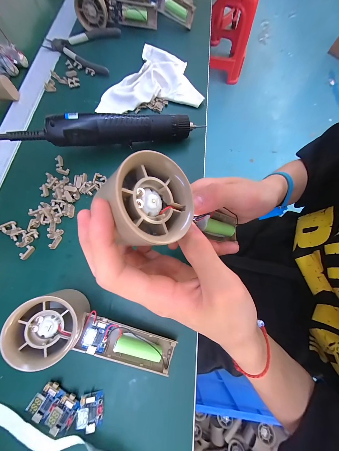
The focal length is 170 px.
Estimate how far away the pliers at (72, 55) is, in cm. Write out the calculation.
Edges: (43, 46), (120, 31)
True size across the view ≈ 15.9 cm
Size in the image = √((120 − 43)² + (46 − 31)²) = 78 px
Depth = focal length × true size ÷ size in the image = 170 × 15.9 ÷ 78 = 34.7 cm
